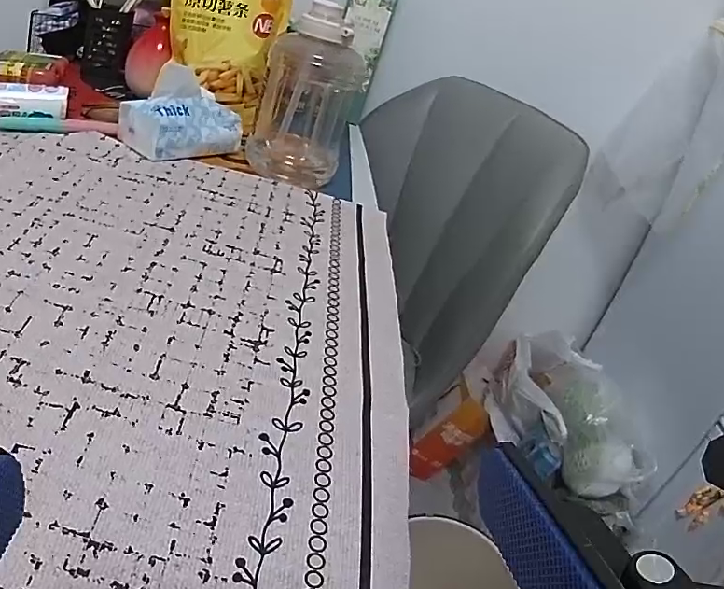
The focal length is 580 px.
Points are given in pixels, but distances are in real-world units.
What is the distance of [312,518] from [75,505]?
5.23 inches

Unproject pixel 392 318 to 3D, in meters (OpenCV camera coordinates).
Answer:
(0.028, 0.022, 0.526)

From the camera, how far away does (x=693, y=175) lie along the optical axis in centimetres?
101.9

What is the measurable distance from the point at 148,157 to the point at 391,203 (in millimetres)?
543

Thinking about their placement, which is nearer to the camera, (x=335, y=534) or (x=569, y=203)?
(x=335, y=534)

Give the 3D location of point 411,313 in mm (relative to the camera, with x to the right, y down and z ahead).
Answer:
(93, 34, 1057)

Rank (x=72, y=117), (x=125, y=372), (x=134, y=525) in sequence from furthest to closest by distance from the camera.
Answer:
1. (x=72, y=117)
2. (x=125, y=372)
3. (x=134, y=525)

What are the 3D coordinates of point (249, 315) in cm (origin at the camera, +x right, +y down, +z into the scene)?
(-8.9, 1.7, 45.2)

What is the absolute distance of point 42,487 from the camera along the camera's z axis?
0.257 metres

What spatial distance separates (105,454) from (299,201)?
43.4 cm

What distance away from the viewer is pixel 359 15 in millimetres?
957

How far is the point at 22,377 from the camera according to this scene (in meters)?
0.311

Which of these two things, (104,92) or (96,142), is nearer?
(96,142)

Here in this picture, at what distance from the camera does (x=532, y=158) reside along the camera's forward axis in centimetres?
88.0

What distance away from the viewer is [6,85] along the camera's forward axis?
58.9 centimetres

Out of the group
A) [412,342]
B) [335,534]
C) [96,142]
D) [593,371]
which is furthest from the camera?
[593,371]

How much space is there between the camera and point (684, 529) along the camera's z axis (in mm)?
1005

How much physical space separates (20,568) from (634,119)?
1.289 metres

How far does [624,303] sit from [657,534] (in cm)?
53.8

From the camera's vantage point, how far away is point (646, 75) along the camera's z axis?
1.084 metres

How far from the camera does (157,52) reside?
30.63 inches

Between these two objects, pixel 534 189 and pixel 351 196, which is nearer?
pixel 351 196

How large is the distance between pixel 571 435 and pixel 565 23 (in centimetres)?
81.8
